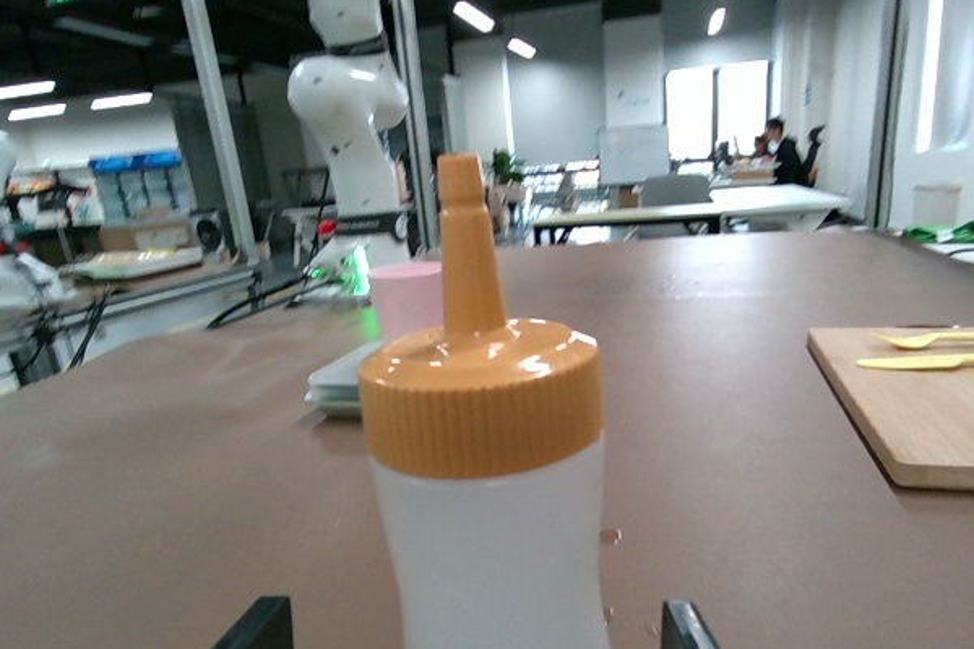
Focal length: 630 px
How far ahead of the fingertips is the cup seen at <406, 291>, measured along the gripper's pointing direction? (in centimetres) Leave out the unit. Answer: 38.2
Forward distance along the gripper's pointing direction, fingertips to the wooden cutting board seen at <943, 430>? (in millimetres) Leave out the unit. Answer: 243
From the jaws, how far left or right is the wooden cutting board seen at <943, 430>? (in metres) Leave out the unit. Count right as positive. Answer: 0.288
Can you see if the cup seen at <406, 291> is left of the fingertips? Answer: yes
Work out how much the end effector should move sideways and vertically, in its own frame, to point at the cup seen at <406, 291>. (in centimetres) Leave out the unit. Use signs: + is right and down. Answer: [-8.4, -9.5]
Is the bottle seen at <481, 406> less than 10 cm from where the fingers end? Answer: yes
